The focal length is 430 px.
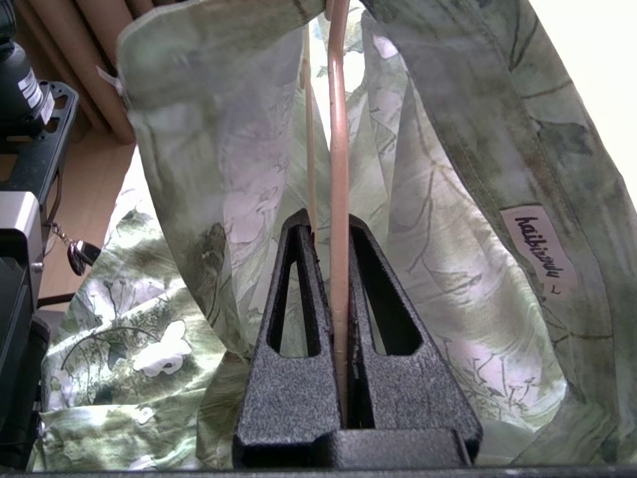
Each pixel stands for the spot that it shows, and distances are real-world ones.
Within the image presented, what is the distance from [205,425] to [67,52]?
1.386 metres

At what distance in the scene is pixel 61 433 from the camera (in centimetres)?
32.9

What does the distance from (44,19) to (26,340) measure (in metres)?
1.161

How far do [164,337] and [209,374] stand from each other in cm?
6.4

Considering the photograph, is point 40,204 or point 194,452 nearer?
point 194,452

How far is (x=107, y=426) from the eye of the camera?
320 millimetres

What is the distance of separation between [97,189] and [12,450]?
115.7 cm

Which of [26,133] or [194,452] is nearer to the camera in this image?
[194,452]

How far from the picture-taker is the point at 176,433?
30.6 cm

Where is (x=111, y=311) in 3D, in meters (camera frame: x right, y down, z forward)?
(-0.194, 0.068, 0.386)

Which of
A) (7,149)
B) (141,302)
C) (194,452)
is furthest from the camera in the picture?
(7,149)

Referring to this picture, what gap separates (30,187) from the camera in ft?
1.581

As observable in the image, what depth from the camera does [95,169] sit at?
4.877 feet

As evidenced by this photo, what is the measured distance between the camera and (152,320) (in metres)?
0.368

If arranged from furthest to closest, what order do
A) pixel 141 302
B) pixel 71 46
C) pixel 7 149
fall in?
pixel 71 46
pixel 7 149
pixel 141 302

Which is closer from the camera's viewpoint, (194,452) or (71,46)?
(194,452)

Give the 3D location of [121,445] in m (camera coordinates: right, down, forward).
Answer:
(-0.150, 0.156, 0.310)

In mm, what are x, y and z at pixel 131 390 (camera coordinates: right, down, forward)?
(-153, 124, 336)

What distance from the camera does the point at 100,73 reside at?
129.2cm

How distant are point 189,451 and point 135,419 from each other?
5.4cm

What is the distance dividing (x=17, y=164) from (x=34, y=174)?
29mm

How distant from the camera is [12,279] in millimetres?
411

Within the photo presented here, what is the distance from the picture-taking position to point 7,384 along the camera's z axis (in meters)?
0.396
